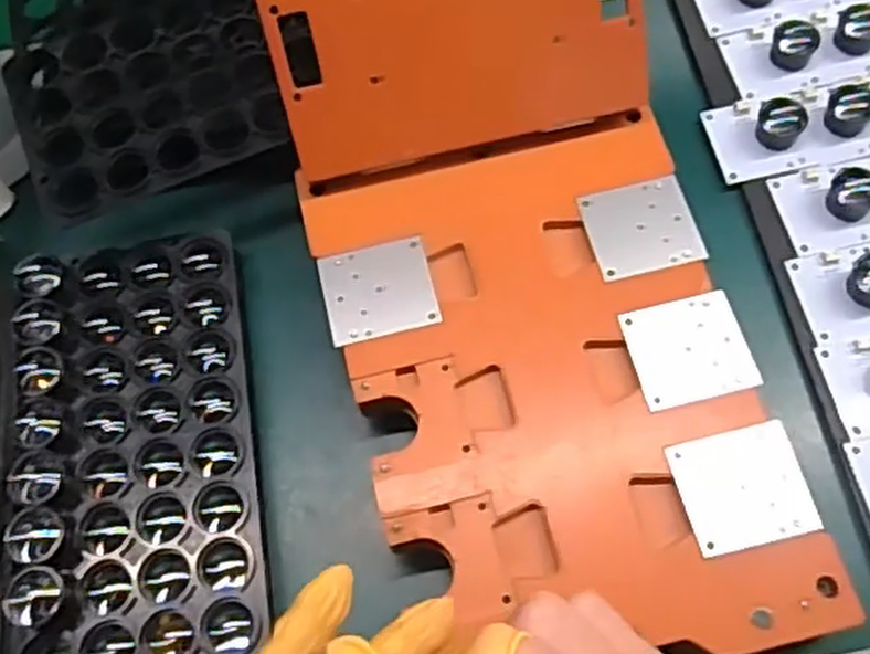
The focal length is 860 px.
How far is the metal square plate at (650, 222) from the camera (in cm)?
38.4
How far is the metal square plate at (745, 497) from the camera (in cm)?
33.7
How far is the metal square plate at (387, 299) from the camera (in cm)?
37.9
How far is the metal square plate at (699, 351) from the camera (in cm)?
35.9
